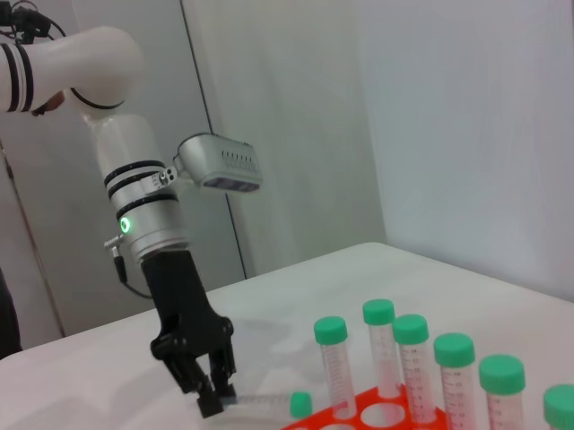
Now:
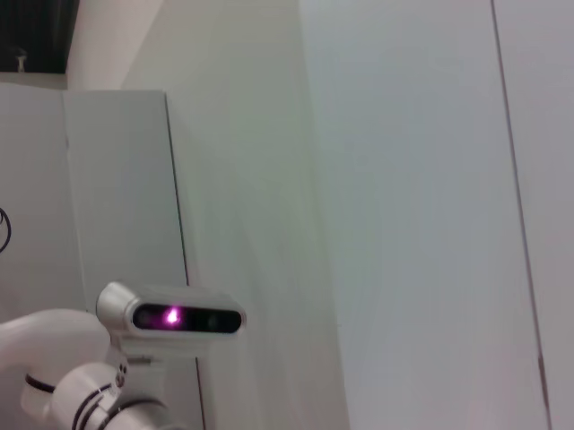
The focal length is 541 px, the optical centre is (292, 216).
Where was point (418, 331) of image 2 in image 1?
[447, 97]
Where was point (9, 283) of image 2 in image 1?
[32, 117]
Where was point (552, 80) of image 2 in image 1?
out of view
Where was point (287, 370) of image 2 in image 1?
[313, 175]
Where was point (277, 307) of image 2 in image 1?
[300, 116]
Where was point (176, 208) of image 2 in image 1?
[184, 30]
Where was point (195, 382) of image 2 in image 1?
[225, 202]
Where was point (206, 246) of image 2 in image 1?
[221, 67]
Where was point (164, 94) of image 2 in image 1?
out of view
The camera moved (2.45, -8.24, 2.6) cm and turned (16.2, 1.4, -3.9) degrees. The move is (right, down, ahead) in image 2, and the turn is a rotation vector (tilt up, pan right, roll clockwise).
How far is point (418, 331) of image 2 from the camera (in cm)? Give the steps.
Same point in image 1: (447, 97)
Lens distortion: small
With the camera's turn undone = (447, 97) rotated by (-16.2, -1.4, 3.9) degrees = (432, 262)
Disparity in y = 262 − 331 = -69 px
Pixels from centre = 262 − 216 = 46 px
Depth = (focal length × move down − pixels from centre × move ahead) ÷ disparity = (541 × (-8.24) − 46 × 2.6) ÷ (-69) = (-4457.84 − 119.6) ÷ (-69) = -4577.44 ÷ (-69) = 66.3 cm
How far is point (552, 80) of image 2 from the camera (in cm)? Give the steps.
Same point in image 1: out of view, so can't triangulate
Depth by eye ≈ 48.8 cm
